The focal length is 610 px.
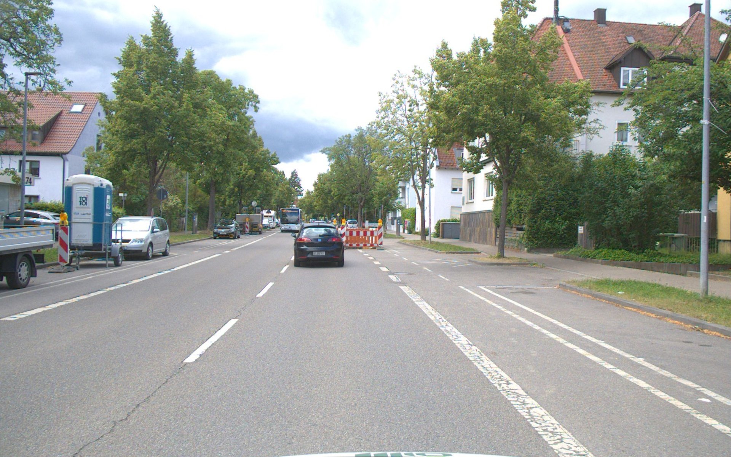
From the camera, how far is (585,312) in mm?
10905

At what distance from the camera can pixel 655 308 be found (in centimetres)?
1089

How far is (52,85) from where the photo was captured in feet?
72.8

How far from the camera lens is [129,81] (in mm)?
31783

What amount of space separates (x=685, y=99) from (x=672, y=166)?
1.89m

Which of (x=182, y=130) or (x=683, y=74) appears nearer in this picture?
(x=683, y=74)

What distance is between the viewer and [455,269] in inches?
799

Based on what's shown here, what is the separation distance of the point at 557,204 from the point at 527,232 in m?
1.97

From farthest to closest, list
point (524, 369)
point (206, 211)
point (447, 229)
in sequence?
point (206, 211) > point (447, 229) > point (524, 369)

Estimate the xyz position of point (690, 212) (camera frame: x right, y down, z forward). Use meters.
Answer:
(14.32, -0.52, 27.60)

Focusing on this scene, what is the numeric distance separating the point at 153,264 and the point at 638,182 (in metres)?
16.3

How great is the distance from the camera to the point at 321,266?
70.6ft

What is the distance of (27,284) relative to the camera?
44.7 feet

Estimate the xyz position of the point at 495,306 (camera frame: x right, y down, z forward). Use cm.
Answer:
(235, 147, 1165)

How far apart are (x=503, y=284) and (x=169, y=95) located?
23606 millimetres

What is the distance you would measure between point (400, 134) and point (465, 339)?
33.3 meters

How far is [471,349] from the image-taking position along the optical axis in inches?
300

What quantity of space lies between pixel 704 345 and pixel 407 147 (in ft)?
110

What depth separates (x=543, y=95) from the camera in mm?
22472

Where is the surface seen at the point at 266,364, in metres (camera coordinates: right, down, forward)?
(-1.15, 1.46, 6.73)

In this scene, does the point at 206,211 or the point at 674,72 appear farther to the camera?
the point at 206,211

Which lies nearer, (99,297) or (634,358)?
(634,358)

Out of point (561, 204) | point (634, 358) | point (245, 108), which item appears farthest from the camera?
point (245, 108)
